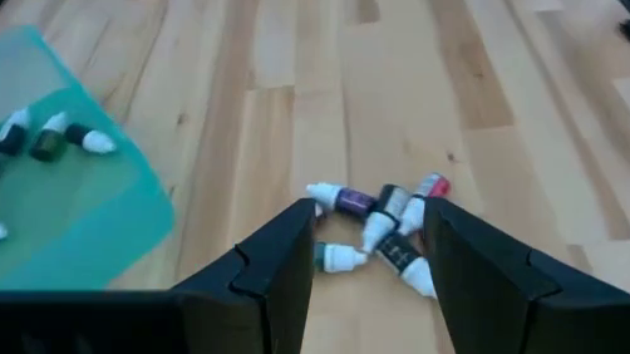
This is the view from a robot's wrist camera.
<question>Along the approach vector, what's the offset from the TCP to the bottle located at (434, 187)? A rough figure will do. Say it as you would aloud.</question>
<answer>fifteen centimetres</answer>
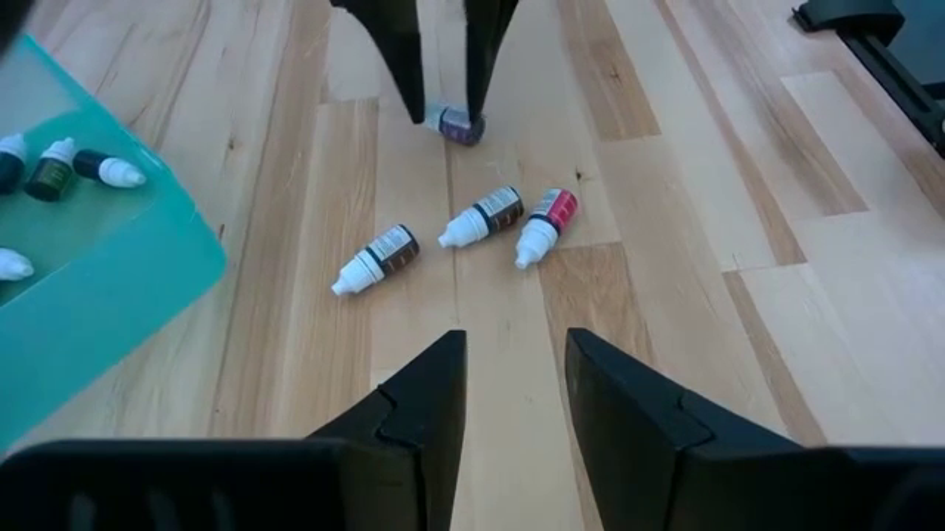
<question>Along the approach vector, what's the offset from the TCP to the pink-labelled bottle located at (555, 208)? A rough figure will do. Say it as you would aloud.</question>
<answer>fifteen centimetres</answer>
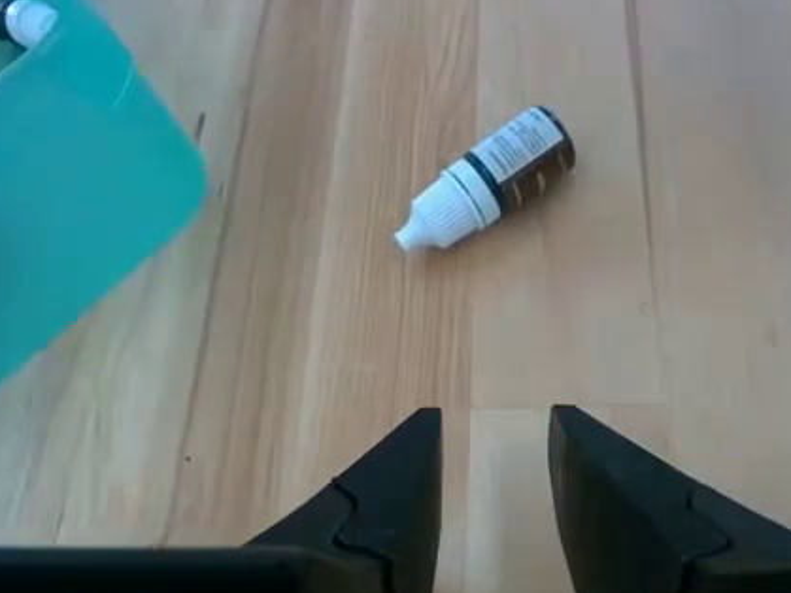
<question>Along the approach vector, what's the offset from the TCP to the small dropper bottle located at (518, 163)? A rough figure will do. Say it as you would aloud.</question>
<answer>five centimetres</answer>
